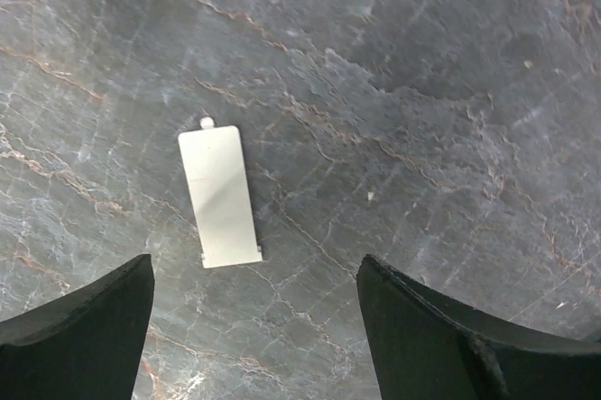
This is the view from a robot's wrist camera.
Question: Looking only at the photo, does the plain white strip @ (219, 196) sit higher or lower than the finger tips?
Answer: Higher.

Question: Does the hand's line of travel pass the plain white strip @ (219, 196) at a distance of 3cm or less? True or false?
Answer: true

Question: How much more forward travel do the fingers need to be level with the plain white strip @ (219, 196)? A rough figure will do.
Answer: 3cm.

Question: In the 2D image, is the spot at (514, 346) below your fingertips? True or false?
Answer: True.

